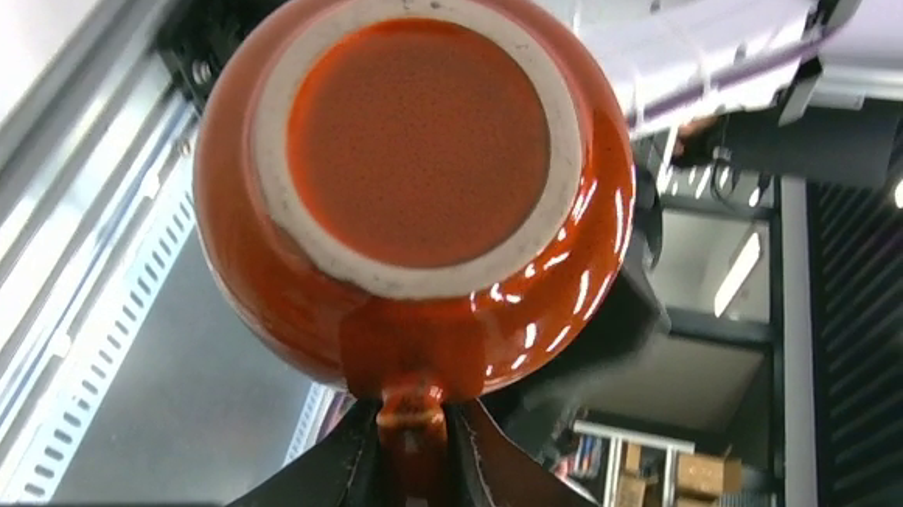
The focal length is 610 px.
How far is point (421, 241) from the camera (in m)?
0.099
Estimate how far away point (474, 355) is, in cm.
10.7
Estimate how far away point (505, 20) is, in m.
0.103
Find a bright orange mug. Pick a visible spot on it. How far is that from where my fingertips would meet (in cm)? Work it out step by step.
Where the fingertips would meet: at (417, 399), depth ≈ 14.9 cm
Bright orange mug: at (414, 173), depth ≈ 10.1 cm
Forward = object depth − fingertip depth = 10.1 − 14.9 = -4.8 cm
Right of the fingertips ≈ -0.1 cm
Down from the fingertips ≈ -4.4 cm
Distance = √(forward² + right² + down²) = √((-4.8)² + (-0.1)² + (-4.4)²) = 6.5 cm
